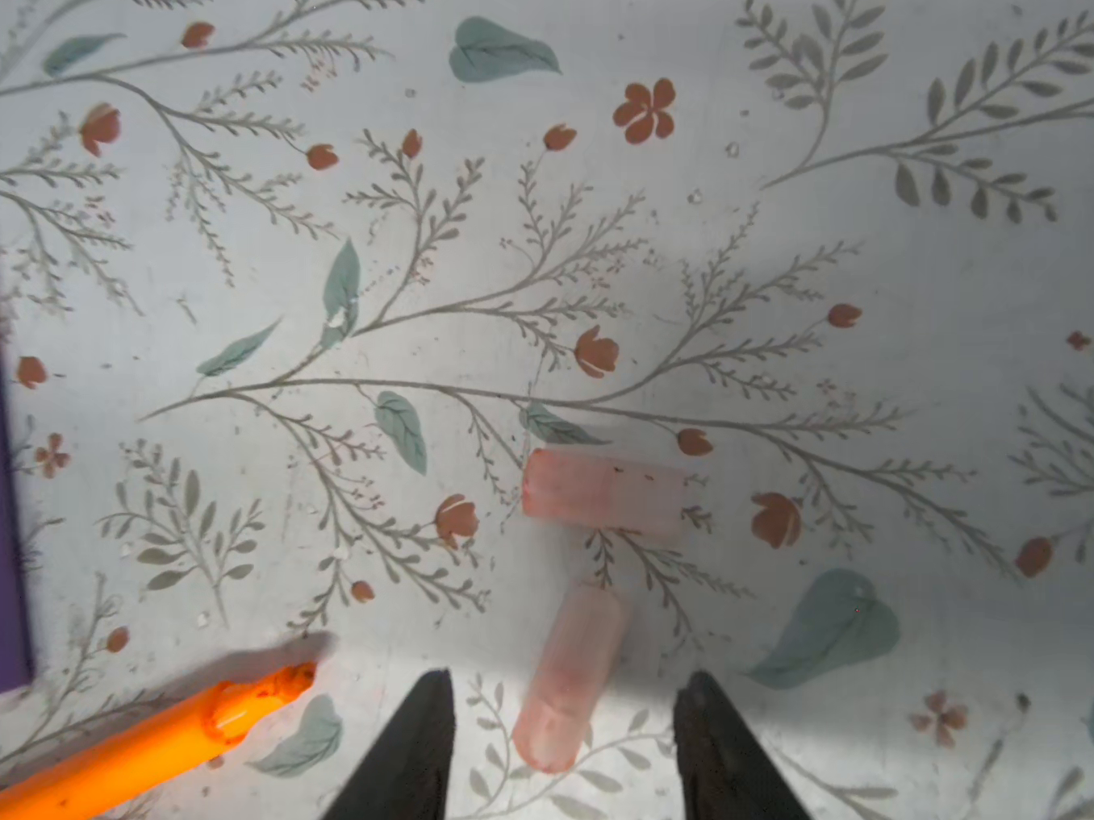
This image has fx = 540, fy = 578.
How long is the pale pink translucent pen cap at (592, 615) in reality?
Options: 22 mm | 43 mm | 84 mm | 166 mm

43 mm

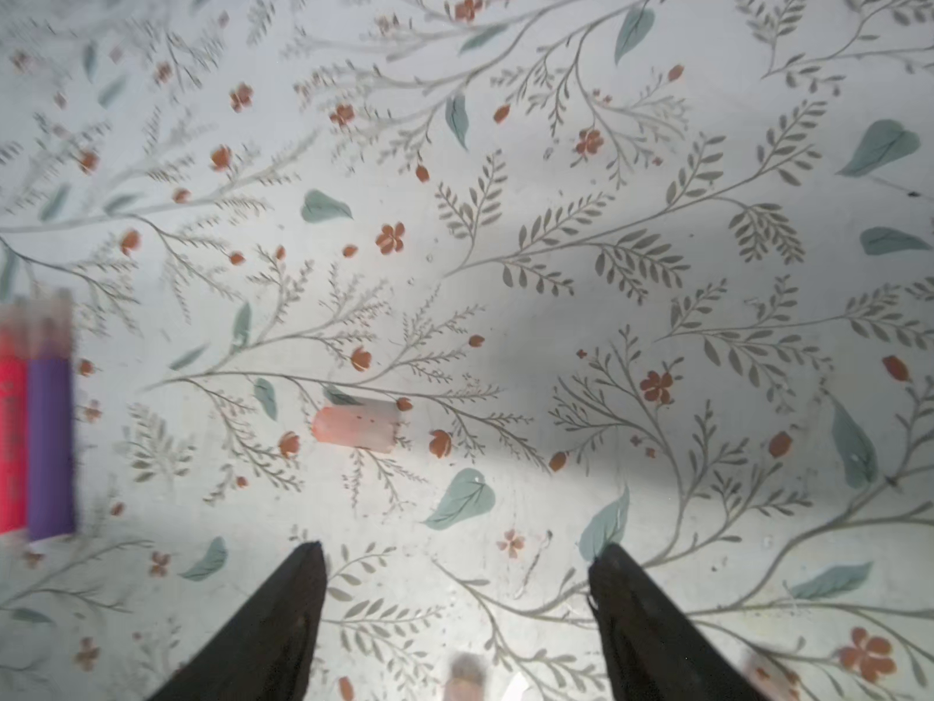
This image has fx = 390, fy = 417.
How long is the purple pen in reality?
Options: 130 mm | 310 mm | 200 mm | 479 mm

130 mm

